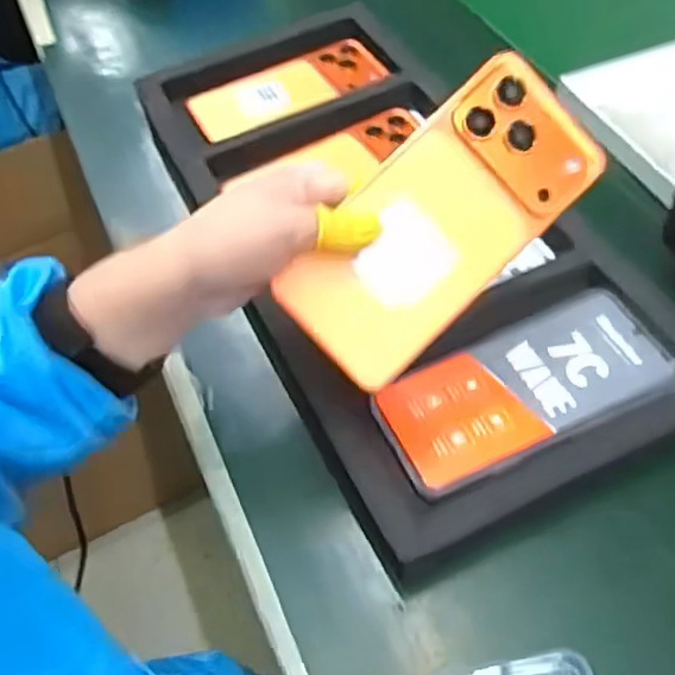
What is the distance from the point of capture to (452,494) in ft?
1.151

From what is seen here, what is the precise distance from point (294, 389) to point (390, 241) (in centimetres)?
12.2

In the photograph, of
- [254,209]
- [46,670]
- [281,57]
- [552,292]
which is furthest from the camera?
[281,57]

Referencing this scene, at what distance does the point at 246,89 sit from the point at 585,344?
0.374m

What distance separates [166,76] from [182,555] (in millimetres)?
797

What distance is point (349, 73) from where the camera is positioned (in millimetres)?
608

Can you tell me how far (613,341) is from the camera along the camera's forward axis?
0.400 m

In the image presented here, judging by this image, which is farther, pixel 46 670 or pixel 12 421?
pixel 12 421

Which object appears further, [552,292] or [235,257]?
[552,292]

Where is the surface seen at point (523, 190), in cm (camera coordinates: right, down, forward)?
(9.0, -6.9, 34.0)

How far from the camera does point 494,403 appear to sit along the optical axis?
38.3 centimetres

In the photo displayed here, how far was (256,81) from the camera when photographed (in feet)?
2.017

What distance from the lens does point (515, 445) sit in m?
0.365

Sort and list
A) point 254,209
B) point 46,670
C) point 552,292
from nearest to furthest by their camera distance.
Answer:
point 46,670 → point 254,209 → point 552,292

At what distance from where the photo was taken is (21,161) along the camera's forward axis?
1012mm

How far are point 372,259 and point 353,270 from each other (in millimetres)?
10

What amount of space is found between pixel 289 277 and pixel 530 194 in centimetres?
12.4

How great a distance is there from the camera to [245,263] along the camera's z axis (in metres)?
0.318

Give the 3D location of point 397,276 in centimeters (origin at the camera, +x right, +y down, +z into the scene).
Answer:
(2.9, -2.7, 33.4)

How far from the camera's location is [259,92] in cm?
60.8

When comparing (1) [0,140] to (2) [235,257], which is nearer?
(2) [235,257]

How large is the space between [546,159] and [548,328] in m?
0.110

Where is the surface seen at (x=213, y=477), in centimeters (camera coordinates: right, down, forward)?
(-7.3, 8.4, 39.5)
